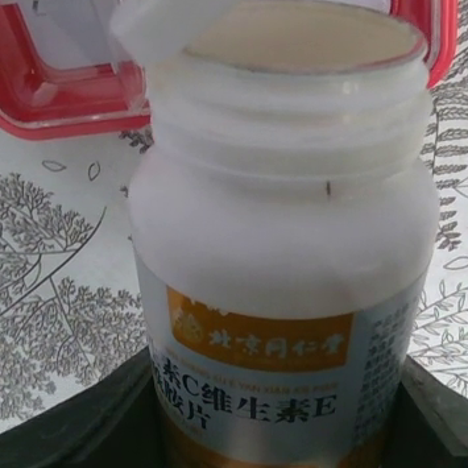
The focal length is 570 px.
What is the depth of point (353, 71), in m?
0.067
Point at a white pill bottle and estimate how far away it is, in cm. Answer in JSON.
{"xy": [285, 197], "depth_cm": 7.2}
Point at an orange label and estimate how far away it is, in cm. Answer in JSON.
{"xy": [297, 346], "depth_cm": 8.1}
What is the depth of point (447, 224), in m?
0.171
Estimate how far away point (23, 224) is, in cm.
18.5
